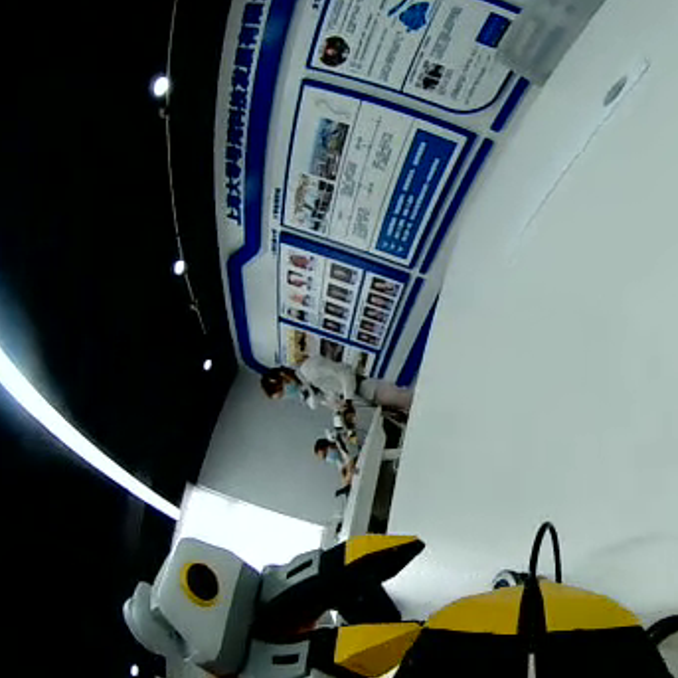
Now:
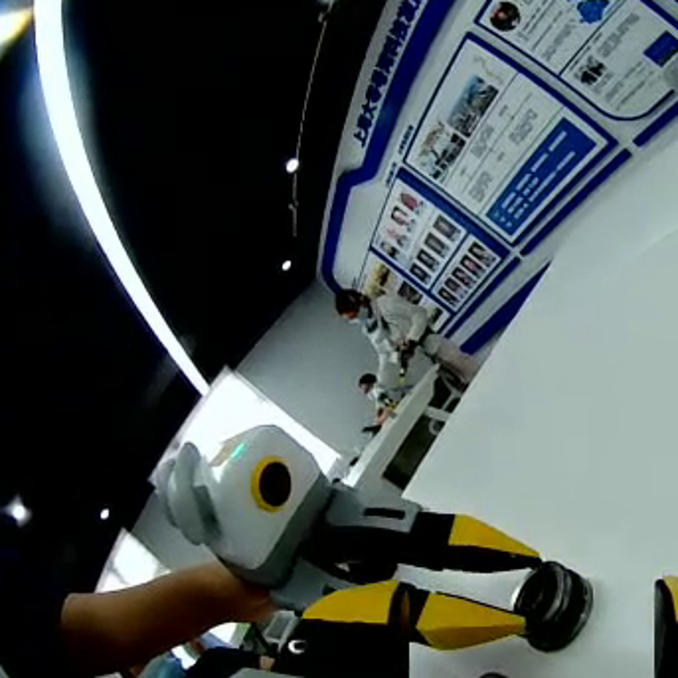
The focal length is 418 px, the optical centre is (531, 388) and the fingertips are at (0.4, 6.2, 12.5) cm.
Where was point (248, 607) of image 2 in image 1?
out of view
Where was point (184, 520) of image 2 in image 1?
[157, 643]
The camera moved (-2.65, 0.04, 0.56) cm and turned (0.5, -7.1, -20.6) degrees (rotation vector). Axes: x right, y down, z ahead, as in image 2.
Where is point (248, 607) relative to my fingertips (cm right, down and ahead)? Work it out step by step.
Same point in image 1: out of view, so can't triangulate
Depth ≈ 20.4 cm
Right of the camera ≈ -19.1 cm
Down from the camera ≈ 14.8 cm
Offset = (right, down, depth) - fingertips = (-19.1, 14.8, 20.4) - (0.4, 6.2, 12.5) = (-19.5, 8.6, 7.9) cm
Would the fingertips close on that exact spot? no
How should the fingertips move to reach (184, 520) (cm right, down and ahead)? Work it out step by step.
Same point in image 1: (157, 643)
Lens distortion: too large to triangulate
Depth ≈ 15.0 cm
Right of the camera ≈ -17.7 cm
Down from the camera ≈ 6.8 cm
Offset = (right, down, depth) - fingertips = (-17.7, 6.8, 15.0) - (0.4, 6.2, 12.5) = (-18.1, 0.6, 2.5) cm
Would the fingertips close on that exact spot? no
